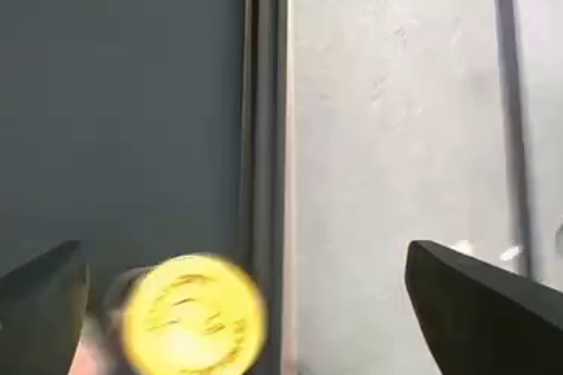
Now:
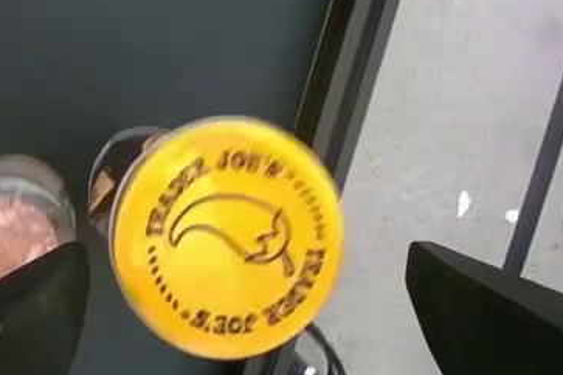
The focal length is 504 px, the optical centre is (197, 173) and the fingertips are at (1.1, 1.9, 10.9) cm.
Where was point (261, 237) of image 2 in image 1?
[209, 319]
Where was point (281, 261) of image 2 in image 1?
[223, 330]
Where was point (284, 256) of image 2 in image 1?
[224, 327]
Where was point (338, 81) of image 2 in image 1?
[261, 197]
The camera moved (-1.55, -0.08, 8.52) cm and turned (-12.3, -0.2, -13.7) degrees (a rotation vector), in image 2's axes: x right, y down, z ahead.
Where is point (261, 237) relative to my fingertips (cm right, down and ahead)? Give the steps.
In image 1: (209, 319)
Lens distortion: small
Without the rotation = (209, 319) rotated by (12.3, 0.2, 13.7) degrees = (189, 207)
Disparity in x = 189 − 261 = -72 px
Pixels from centre = 189 − 197 = -8 px
Depth = (focal length × move right − pixels from centre × move ahead) ÷ disparity = (504 × (-1.55) − (-8) × 8.52) ÷ (-72) = (-781.2 − (-68.16)) ÷ (-72) = -713.04 ÷ (-72) = 9.9 cm
Right of the camera = (x − centre x) × depth ÷ focal length = (261 − 197) × 9.9 ÷ 504 = 1.3 cm
Down from the camera = (y − centre y) × depth ÷ focal length = (237 − 173) × 9.9 ÷ 504 = 1.3 cm
Offset = (right, down, depth) − fingertips = (1.3, 1.3, 9.9) − (1.1, 1.9, 10.9) = (0.2, -0.6, -1.0) cm
Is that point where the fingertips would close? yes
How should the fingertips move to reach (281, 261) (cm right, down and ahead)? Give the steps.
In image 1: (223, 330)
Lens distortion: small
Without the rotation = (223, 330) rotated by (12.3, 0.2, 13.7) degrees = (200, 220)
Disparity in x = 200 − 281 = -81 px
Pixels from centre = 200 − 197 = 3 px
Depth = (focal length × move right − pixels from centre × move ahead) ÷ disparity = (504 × (-1.55) − 3 × 8.52) ÷ (-81) = (-781.2 − 25.56) ÷ (-81) = -806.76 ÷ (-81) = 10.0 cm
Right of the camera = (x − centre x) × depth ÷ focal length = (281 − 197) × 10.0 ÷ 504 = 1.7 cm
Down from the camera = (y − centre y) × depth ÷ focal length = (261 − 173) × 10.0 ÷ 504 = 1.7 cm
Offset = (right, down, depth) − fingertips = (1.7, 1.7, 10.0) − (1.1, 1.9, 10.9) = (0.6, -0.2, -0.9) cm
Is that point where the fingertips would close? yes
